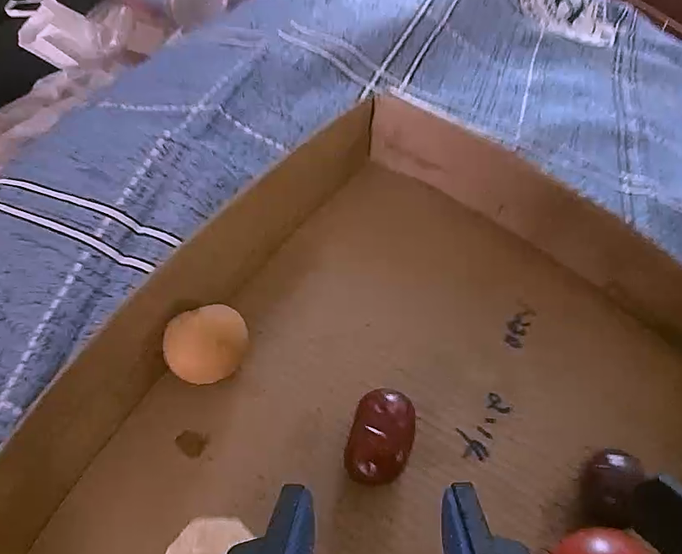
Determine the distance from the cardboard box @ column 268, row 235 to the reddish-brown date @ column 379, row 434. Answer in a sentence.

The cardboard box @ column 268, row 235 and the reddish-brown date @ column 379, row 434 are 8.9 centimetres apart.

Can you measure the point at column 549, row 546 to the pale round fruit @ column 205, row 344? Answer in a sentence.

The pale round fruit @ column 205, row 344 lies at a distance from the point at column 549, row 546 of about 13.2 centimetres.

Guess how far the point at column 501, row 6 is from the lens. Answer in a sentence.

In camera coordinates, the point at column 501, row 6 has a depth of 34.6 centimetres.

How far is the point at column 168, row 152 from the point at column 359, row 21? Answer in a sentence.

The distance of the point at column 168, row 152 from the point at column 359, row 21 is about 15.4 centimetres.

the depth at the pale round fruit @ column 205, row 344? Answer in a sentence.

The distance from the camera to the pale round fruit @ column 205, row 344 comes out to 16.0 centimetres.

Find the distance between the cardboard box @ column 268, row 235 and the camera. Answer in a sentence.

The distance from the camera to the cardboard box @ column 268, row 235 is 19.9 centimetres.

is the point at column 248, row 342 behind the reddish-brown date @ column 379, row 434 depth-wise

yes

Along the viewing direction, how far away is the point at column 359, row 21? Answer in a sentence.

The distance between the lens and the point at column 359, row 21 is 29.4 centimetres.

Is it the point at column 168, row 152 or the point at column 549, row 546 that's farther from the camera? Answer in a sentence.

Seen from the camera, of the point at column 168, row 152 and the point at column 549, row 546 the further one is the point at column 168, row 152.

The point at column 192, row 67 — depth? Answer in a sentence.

The distance from the camera to the point at column 192, row 67 is 26.1 centimetres.

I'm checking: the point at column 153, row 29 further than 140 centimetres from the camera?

no

